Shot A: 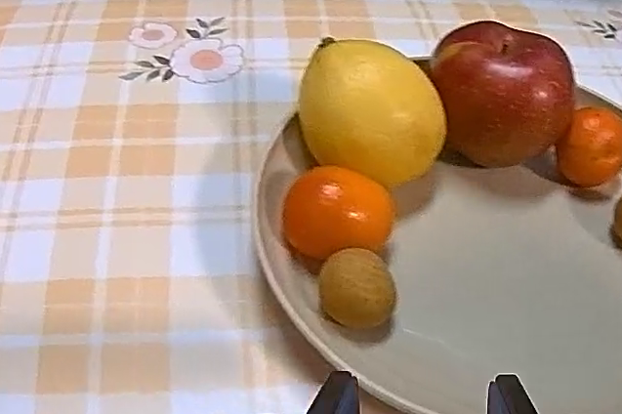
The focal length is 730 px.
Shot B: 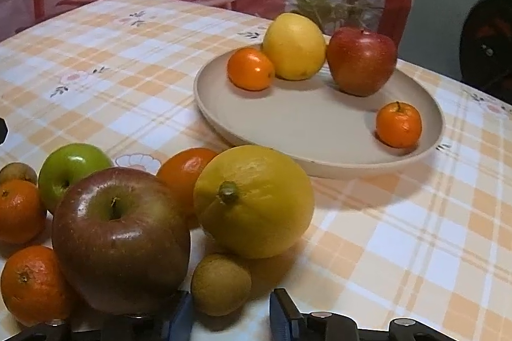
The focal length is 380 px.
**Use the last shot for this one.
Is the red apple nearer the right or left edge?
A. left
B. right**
B

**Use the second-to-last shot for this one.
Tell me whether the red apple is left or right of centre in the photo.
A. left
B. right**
B

